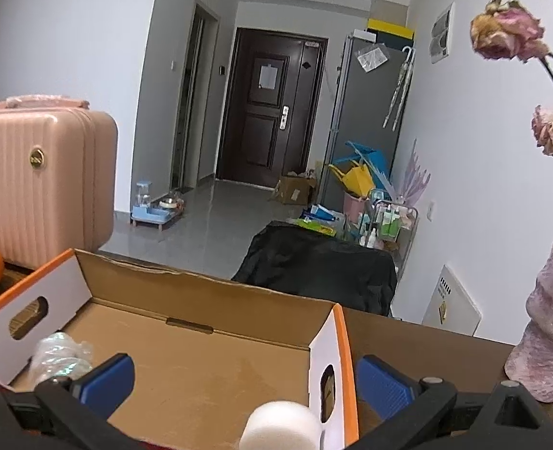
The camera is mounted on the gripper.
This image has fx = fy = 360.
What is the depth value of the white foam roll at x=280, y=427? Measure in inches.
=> roughly 8.4 in
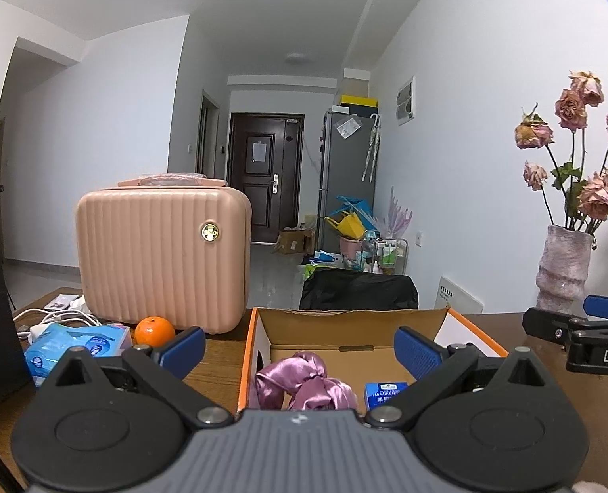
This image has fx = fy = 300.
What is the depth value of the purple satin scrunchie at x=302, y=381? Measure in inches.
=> roughly 10.0 in
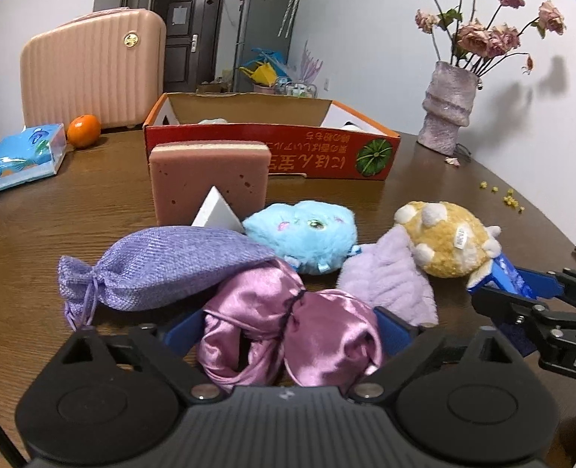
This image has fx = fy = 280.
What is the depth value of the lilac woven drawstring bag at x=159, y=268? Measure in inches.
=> roughly 5.2 in
